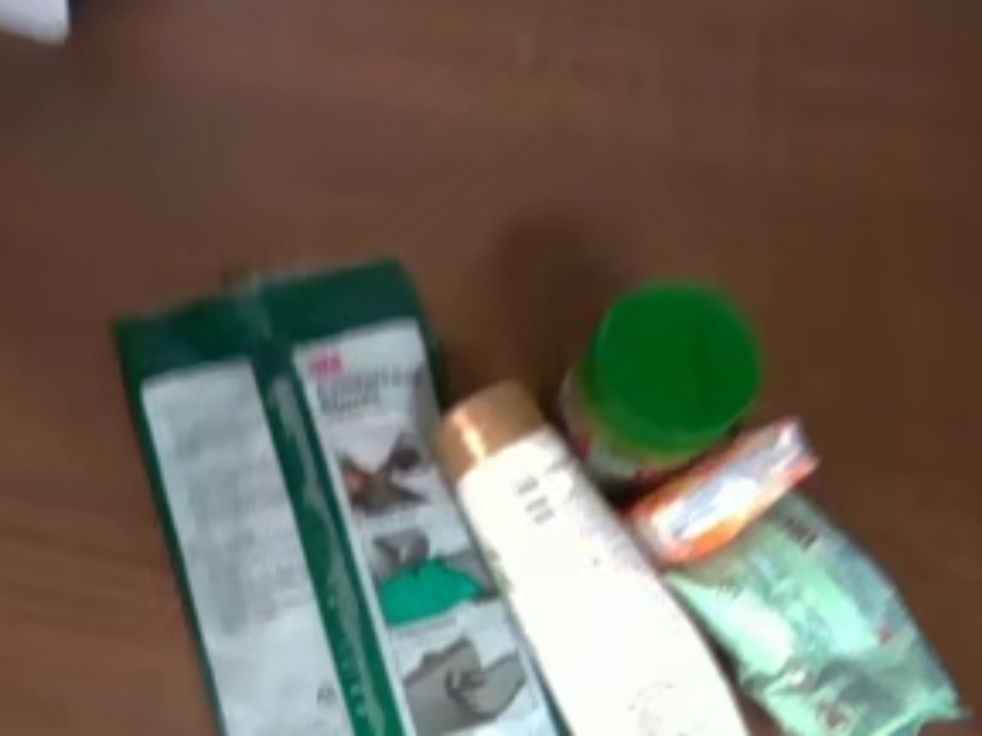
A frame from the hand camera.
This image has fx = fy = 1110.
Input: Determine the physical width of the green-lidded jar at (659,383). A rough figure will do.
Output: 84mm
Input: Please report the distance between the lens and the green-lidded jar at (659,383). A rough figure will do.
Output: 429mm
